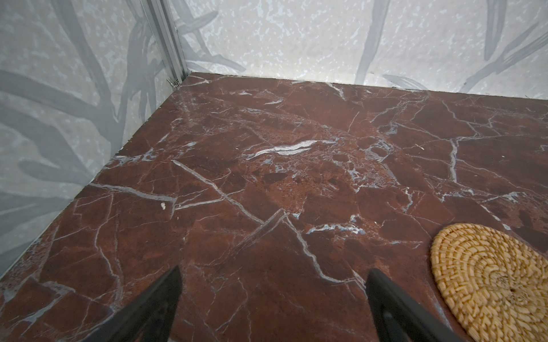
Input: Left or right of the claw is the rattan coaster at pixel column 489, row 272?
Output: Right
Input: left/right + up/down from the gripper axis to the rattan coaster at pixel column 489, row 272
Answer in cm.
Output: Right 18 cm and down 5 cm
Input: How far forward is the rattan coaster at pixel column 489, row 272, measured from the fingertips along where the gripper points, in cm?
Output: 4 cm
